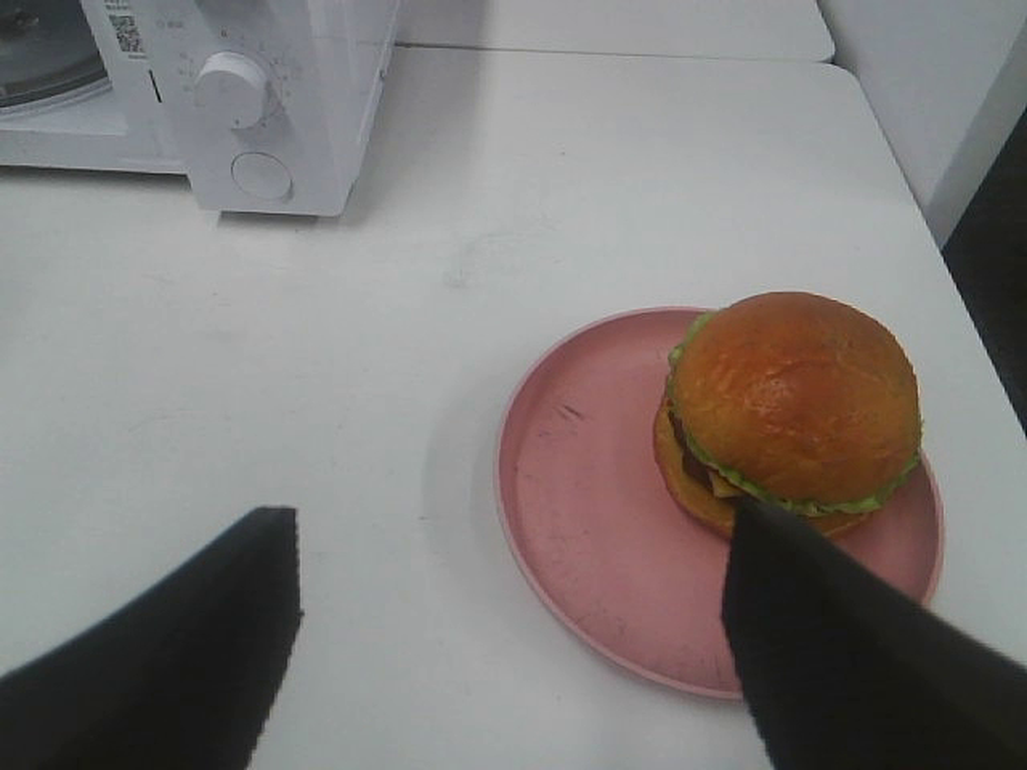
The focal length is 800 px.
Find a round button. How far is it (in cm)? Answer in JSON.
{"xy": [262, 175], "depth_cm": 49.7}
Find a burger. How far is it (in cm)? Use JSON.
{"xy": [790, 408], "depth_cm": 31.9}
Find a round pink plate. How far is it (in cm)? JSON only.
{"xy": [621, 565], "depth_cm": 37.6}
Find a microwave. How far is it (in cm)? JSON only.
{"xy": [247, 97], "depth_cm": 43.8}
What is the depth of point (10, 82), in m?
0.524
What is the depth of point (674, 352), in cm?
37.5
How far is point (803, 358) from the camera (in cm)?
32.2
